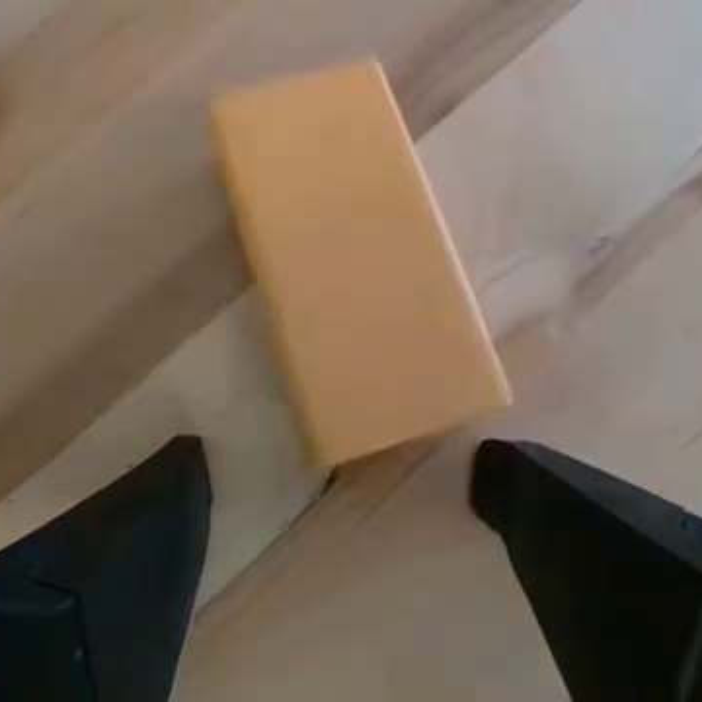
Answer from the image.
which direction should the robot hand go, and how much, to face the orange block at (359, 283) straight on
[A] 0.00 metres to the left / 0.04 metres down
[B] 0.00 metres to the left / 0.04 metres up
B
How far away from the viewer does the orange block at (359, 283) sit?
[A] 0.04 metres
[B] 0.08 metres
B
